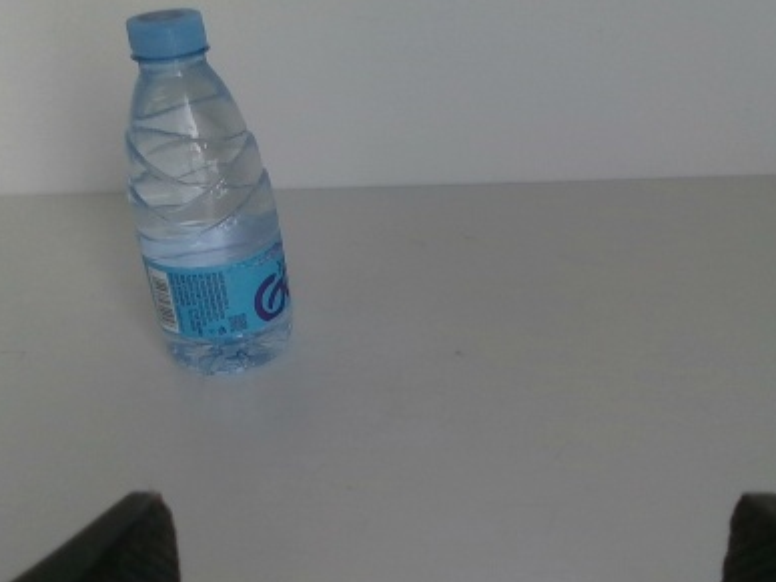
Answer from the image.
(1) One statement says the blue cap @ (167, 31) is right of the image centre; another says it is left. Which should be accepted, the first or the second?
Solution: The second.
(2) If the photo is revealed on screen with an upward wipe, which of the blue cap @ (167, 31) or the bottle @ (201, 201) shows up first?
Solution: The bottle.
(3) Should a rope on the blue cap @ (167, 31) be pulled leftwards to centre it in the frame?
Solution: No.
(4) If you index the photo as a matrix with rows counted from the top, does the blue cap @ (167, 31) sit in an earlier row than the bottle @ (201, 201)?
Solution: Yes.
